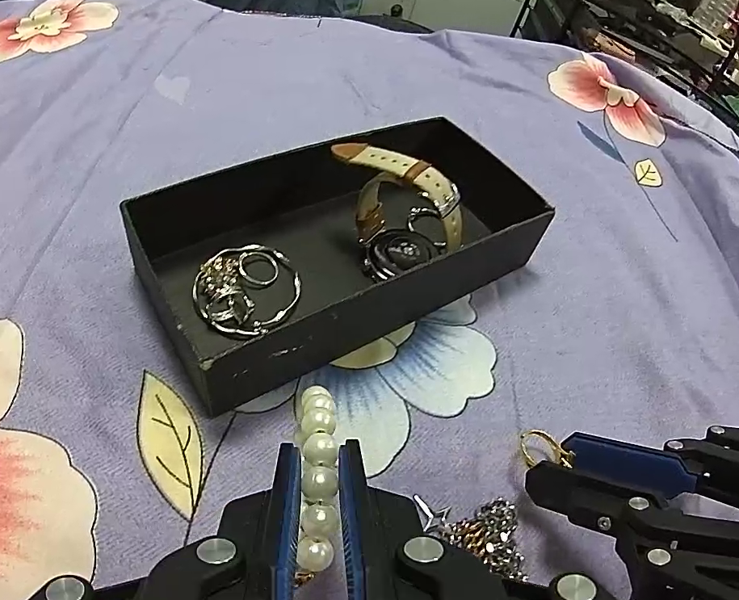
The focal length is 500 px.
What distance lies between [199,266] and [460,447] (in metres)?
0.146

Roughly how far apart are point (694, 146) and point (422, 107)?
0.266 meters

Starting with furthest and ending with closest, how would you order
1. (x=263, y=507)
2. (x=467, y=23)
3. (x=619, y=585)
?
(x=467, y=23)
(x=619, y=585)
(x=263, y=507)

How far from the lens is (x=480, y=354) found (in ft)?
0.755

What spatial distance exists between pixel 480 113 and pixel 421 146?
0.395 ft

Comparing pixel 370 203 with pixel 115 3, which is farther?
pixel 115 3

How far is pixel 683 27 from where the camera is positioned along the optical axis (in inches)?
27.30

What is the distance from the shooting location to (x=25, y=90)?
0.959ft

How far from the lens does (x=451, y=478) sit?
0.613 feet

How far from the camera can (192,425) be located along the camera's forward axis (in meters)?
0.178

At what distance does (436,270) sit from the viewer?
0.210 m

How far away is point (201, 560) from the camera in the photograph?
67 millimetres

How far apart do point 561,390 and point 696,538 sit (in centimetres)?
12.1

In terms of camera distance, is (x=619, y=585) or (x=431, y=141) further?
(x=431, y=141)

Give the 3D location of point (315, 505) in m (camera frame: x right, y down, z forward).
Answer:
(-0.013, 0.050, 0.114)

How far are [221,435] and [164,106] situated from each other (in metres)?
0.245

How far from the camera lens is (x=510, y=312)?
252 mm

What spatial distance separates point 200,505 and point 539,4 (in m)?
1.300

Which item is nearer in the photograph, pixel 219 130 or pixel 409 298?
pixel 409 298

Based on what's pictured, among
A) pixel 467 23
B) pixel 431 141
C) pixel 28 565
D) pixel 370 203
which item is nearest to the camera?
pixel 28 565

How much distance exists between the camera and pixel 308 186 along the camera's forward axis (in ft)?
0.851

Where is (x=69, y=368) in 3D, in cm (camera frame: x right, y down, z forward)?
(-12.3, 2.7, 17.6)

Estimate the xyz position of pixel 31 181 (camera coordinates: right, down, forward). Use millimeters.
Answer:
(-195, -73, 236)
